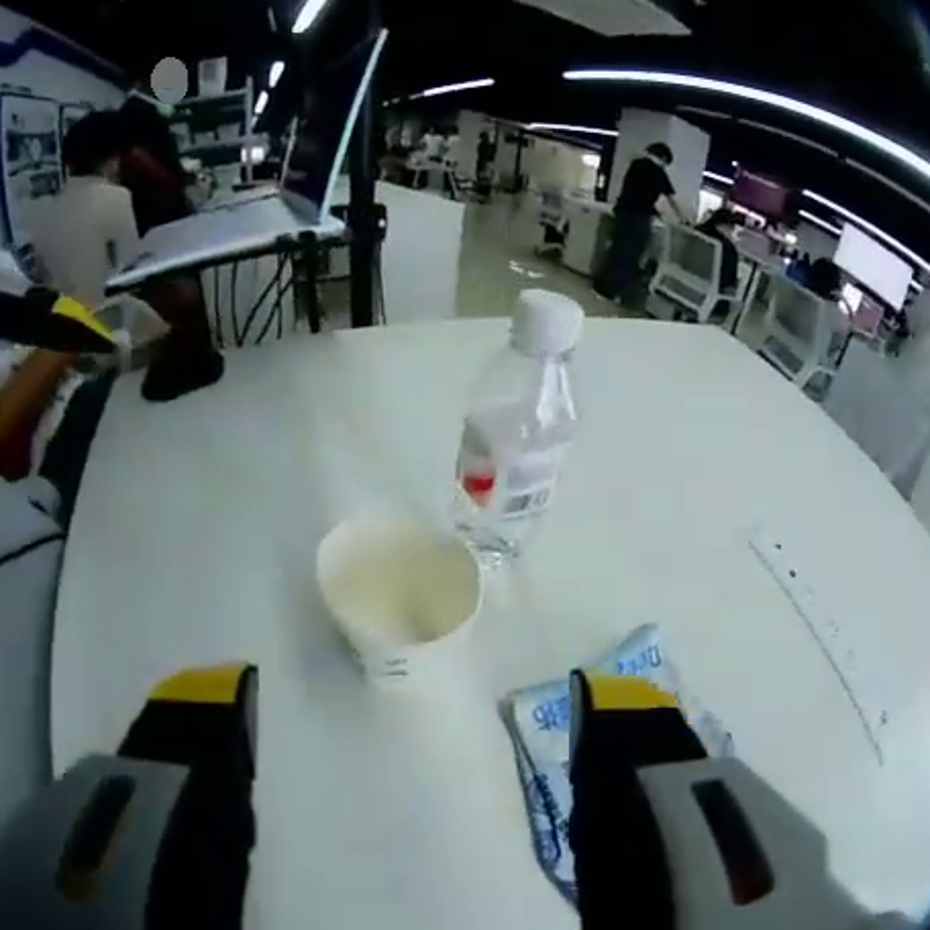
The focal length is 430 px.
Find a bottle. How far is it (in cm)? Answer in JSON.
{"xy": [519, 429], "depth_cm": 19.4}
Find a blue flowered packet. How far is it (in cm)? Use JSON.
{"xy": [537, 712], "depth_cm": 19.9}
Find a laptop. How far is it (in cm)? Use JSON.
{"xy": [229, 233], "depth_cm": 39.5}
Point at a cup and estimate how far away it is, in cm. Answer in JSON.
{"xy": [400, 582], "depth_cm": 21.6}
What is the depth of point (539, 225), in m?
3.794
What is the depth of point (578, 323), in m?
0.169
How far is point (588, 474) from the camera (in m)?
0.354
